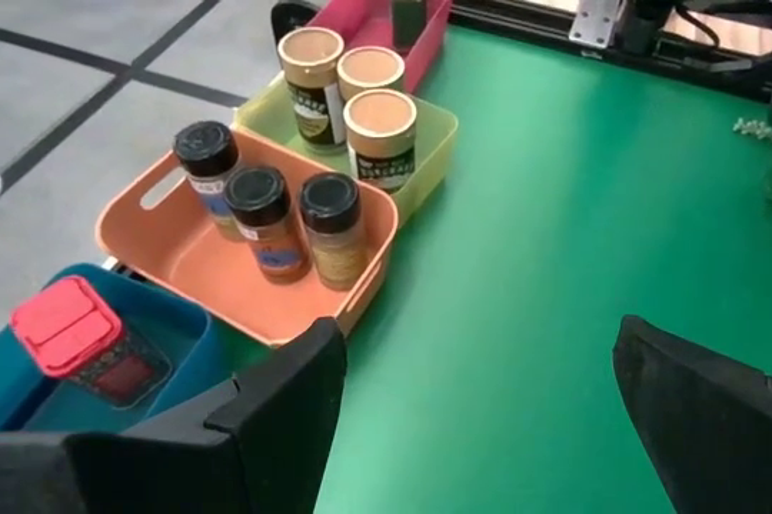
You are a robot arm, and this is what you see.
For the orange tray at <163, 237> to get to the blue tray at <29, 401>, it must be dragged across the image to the left.
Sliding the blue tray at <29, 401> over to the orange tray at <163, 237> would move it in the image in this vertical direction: up.
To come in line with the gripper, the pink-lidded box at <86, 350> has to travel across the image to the right.
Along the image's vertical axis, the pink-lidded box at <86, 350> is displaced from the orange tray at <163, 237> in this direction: down.
